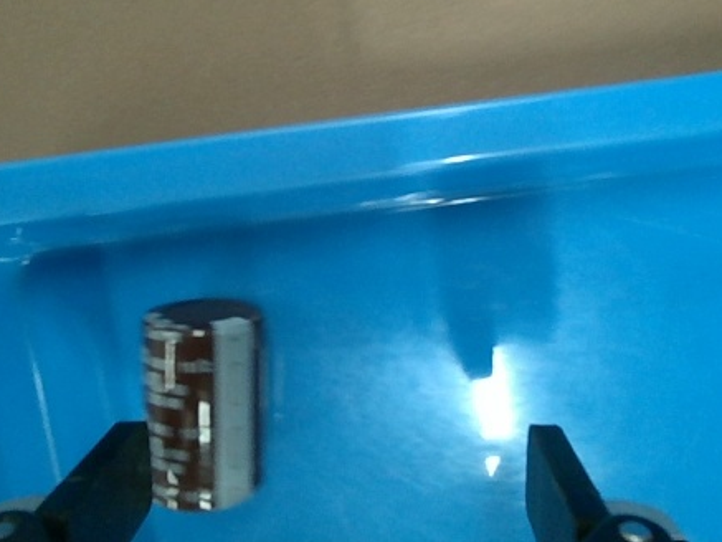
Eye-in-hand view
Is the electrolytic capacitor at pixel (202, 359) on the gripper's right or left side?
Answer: left
